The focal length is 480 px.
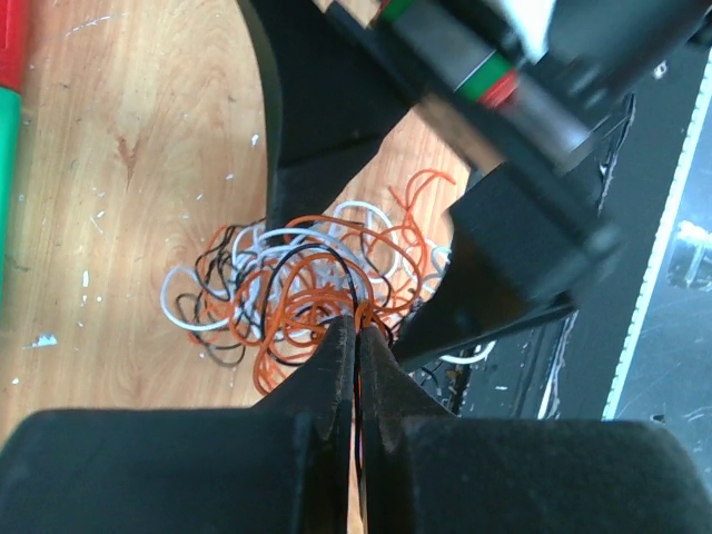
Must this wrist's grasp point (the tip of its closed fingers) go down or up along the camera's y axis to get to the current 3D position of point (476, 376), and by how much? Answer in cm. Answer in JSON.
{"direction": "down", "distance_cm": 5.8}

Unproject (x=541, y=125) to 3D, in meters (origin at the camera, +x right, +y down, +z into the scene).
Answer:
(0.030, -0.023, 0.077)

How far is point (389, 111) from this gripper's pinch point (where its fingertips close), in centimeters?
8.6

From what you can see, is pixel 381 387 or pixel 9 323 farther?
pixel 9 323

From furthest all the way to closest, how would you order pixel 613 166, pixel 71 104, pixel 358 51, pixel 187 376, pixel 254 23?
pixel 613 166 > pixel 187 376 > pixel 71 104 > pixel 358 51 > pixel 254 23

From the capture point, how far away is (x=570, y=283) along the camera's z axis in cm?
7.3

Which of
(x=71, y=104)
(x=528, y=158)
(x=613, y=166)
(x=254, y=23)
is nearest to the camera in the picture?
(x=528, y=158)

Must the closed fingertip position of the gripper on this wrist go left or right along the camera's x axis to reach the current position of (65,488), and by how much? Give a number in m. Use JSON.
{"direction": "left", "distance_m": 0.019}

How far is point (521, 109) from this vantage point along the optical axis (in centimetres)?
7.9

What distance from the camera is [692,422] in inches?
14.99

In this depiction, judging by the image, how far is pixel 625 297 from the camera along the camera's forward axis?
35.1cm

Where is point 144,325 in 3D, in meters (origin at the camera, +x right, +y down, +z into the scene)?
(-0.125, 0.035, 0.283)

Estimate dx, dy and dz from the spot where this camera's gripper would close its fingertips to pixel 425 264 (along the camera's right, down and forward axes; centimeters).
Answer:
(4.4, -2.2, 16.3)

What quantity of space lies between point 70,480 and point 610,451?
3.6cm

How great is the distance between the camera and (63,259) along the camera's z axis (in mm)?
269

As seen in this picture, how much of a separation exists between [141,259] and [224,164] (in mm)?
73

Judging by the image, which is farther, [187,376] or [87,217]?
[187,376]

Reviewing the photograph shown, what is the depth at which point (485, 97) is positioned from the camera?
80 millimetres

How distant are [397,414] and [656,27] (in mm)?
95

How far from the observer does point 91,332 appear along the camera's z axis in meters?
0.278

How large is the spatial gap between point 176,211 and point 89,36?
0.102m

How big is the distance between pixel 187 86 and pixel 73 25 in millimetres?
63

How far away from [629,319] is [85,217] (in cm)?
37.2

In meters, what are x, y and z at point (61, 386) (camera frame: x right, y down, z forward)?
(-0.172, 0.070, 0.278)

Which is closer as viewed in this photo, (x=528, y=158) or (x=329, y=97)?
(x=528, y=158)

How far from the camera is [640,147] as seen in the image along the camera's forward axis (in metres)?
0.337

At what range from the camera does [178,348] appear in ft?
0.950
